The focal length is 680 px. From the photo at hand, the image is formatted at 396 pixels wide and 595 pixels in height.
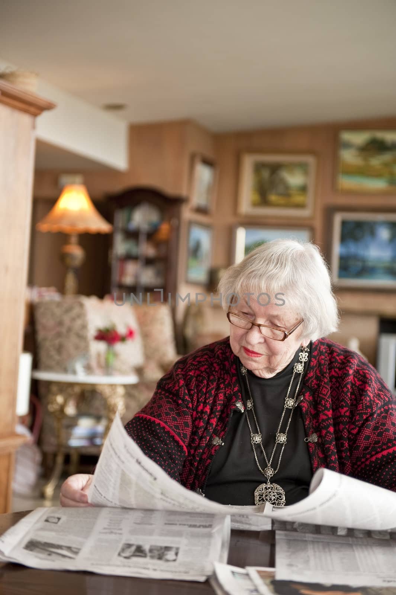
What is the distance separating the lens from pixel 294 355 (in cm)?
161

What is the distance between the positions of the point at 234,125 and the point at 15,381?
5090 mm

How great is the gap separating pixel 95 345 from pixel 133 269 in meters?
2.49

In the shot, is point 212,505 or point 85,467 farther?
point 85,467

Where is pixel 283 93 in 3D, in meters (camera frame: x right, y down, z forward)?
(0.78, -1.86, 6.25)

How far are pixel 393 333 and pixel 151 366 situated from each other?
2.99 meters

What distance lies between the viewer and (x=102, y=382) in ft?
13.6

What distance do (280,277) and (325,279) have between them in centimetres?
12

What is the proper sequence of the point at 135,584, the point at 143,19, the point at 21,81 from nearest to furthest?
the point at 135,584 < the point at 21,81 < the point at 143,19

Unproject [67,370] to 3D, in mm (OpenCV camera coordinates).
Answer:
(-830, 462, 4336)

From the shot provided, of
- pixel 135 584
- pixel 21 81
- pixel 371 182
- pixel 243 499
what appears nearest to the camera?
pixel 135 584

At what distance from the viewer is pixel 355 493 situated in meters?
1.04

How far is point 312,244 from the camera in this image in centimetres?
162

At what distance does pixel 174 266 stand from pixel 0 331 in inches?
160

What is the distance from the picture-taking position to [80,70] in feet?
18.2

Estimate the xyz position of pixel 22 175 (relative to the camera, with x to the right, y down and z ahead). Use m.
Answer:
(-0.75, -0.52, 2.89)

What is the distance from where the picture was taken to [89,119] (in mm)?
6543

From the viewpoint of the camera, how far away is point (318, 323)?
1525 mm

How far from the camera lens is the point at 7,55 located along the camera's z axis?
527 cm

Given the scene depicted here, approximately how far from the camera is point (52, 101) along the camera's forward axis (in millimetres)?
5996

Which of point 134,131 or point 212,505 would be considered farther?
point 134,131

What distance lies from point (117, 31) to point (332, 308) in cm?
383

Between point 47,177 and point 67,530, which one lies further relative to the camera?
point 47,177
